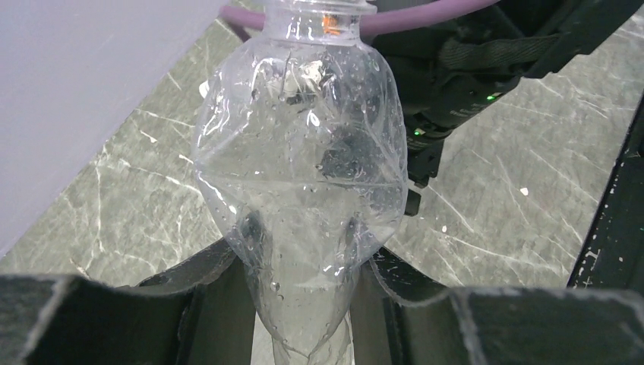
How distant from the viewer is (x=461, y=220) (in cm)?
39.5

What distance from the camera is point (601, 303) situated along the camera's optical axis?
3.4 centimetres

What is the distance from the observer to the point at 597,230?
35.7 centimetres

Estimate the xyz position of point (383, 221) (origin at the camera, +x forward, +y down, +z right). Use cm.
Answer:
(9.0, 1.0, 1.7)

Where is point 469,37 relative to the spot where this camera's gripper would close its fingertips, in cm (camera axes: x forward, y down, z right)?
(1.6, -9.2, 8.2)

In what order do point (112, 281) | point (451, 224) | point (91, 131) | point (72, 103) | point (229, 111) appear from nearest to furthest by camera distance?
point (229, 111), point (451, 224), point (112, 281), point (72, 103), point (91, 131)

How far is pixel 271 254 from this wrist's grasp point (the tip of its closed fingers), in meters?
0.066

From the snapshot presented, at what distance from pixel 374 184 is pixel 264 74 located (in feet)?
0.127

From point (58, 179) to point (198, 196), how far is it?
270 millimetres

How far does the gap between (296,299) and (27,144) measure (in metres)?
0.614

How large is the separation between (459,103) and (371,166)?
0.486ft

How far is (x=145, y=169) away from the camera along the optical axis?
1.767 feet

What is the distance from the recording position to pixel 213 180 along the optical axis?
0.277ft

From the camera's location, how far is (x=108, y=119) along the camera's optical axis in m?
0.581

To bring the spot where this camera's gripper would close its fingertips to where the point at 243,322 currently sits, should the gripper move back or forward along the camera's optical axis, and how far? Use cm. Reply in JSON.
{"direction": "back", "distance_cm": 4.8}

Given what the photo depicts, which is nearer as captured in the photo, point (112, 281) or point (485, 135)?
point (485, 135)

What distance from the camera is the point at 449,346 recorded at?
4.1 cm

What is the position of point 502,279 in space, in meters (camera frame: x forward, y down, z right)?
(0.359, 0.105, 0.200)

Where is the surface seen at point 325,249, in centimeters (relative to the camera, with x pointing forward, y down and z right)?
(8.4, 1.7, 0.1)

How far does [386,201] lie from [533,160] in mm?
404

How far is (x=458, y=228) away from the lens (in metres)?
0.392

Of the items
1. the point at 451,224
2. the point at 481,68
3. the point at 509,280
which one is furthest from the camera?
the point at 451,224

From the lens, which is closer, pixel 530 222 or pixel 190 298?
pixel 190 298

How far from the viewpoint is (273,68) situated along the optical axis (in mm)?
80

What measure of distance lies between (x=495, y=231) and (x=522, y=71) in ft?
0.834

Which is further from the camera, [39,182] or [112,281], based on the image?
[39,182]

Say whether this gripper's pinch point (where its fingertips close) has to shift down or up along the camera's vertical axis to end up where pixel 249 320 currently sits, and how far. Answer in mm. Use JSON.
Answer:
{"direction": "down", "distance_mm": 30}
